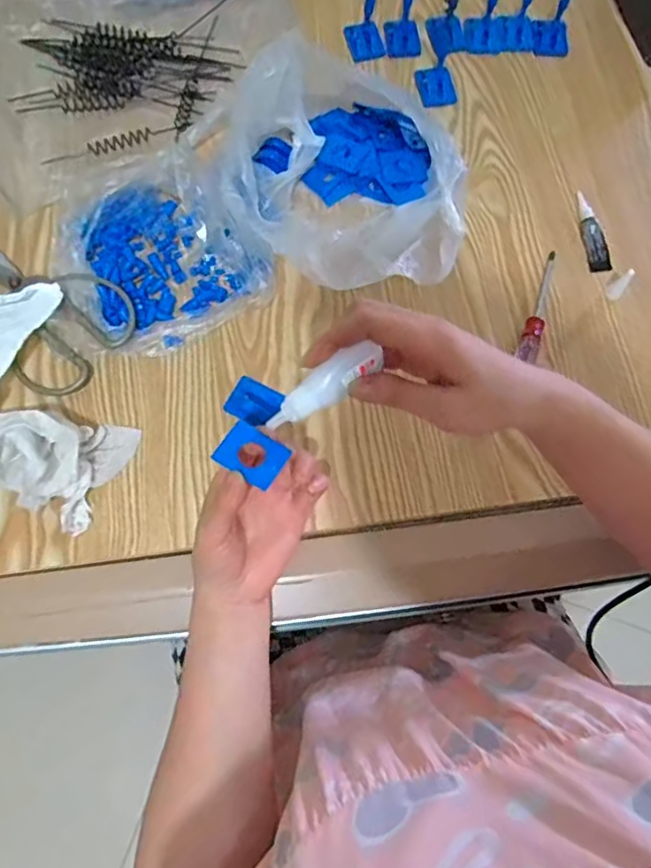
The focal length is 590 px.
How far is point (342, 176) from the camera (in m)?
0.457
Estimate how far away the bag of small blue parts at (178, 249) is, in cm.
50.3
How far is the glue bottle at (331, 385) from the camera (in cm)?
33.4
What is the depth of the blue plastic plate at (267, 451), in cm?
36.8
